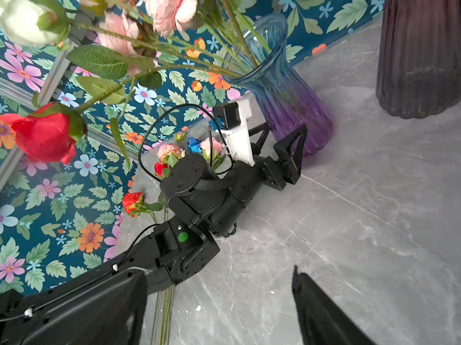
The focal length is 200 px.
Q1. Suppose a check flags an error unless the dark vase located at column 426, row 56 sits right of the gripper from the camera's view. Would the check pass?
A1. Yes

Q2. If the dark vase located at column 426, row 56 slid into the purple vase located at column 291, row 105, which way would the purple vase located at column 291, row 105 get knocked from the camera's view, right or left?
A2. Left

